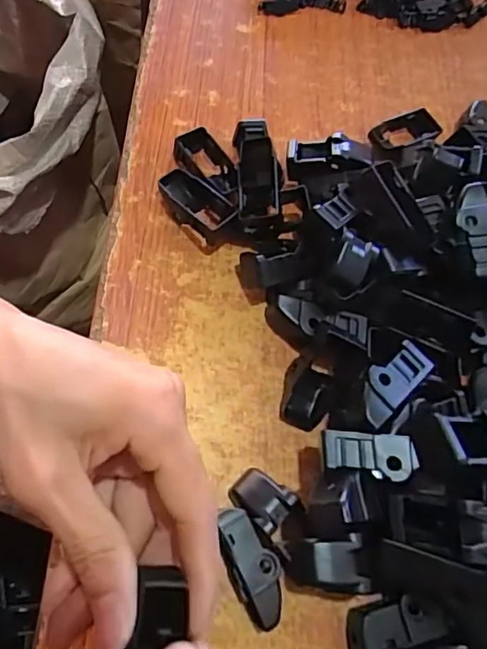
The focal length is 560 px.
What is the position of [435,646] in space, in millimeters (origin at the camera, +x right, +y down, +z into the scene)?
(74, 127, 281)

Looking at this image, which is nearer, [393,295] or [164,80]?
[393,295]

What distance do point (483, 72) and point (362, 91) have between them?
3.91 inches

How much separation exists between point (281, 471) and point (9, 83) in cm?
65.4

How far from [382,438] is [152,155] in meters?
0.20

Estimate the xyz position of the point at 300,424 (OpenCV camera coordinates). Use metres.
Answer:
(0.025, 0.046, 0.310)

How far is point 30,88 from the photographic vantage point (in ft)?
2.27

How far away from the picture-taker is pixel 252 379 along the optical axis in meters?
0.31

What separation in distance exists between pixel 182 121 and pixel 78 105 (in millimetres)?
189

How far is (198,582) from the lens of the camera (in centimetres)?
19.9

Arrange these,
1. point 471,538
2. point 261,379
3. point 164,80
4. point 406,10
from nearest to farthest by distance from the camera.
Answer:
point 471,538
point 261,379
point 164,80
point 406,10

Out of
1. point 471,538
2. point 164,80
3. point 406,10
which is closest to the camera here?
point 471,538

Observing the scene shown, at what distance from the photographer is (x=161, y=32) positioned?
36.7cm

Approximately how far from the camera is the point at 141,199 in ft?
1.07

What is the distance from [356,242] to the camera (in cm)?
29.7

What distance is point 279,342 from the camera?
321 millimetres

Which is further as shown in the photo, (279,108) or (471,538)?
(279,108)

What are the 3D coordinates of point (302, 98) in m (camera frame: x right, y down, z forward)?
(0.040, -0.161, 0.378)

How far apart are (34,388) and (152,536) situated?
0.07 meters

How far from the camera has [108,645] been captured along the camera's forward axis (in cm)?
18.4

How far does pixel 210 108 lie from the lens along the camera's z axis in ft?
1.18

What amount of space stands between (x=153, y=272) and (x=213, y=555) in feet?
0.52
